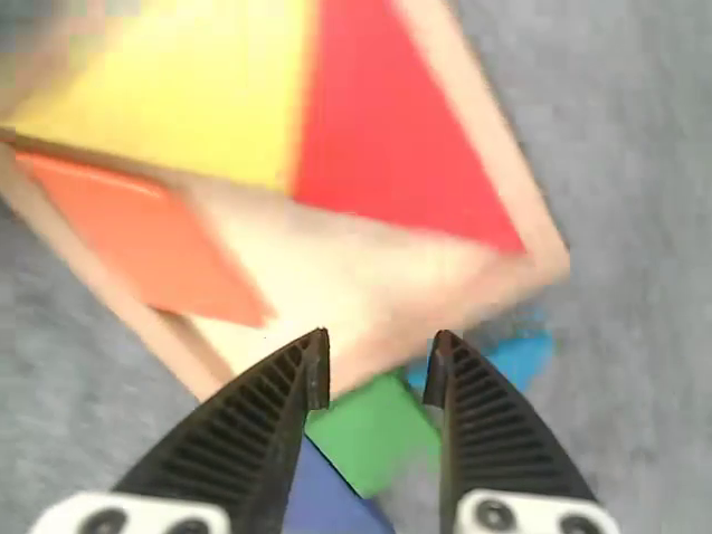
[INFO] the blue triangle at (522,350) depth estimate: 168 mm
[INFO] farther one between the green square at (371,430) and the point at (91,87): The green square at (371,430)
[INFO] Euclidean the blue triangle at (522,350)–the green square at (371,430): 58 mm
[INFO] distance between the point at (411,304) and the point at (275,245): 47 mm
[INFO] more distant: the point at (633,226) or the point at (104,104): The point at (633,226)
[INFO] the point at (275,245) distance from viewpoint: 156 mm
